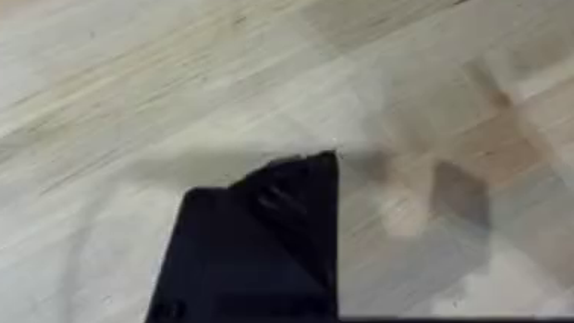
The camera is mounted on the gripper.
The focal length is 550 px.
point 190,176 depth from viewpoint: 39.0 centimetres
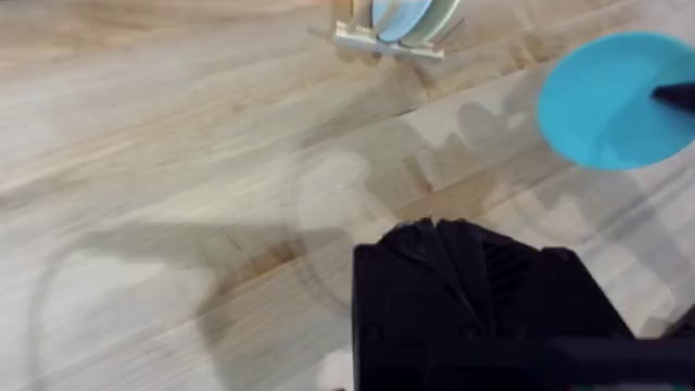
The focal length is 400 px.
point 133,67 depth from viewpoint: 33.9 centimetres
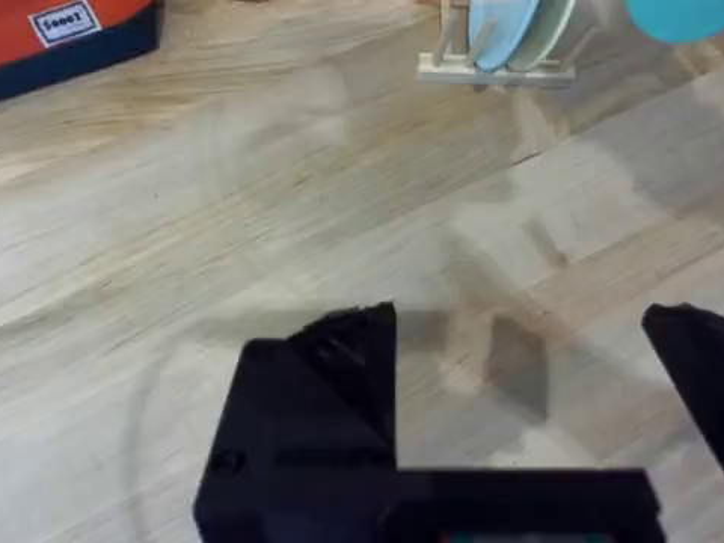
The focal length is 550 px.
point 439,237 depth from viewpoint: 41.2 centimetres
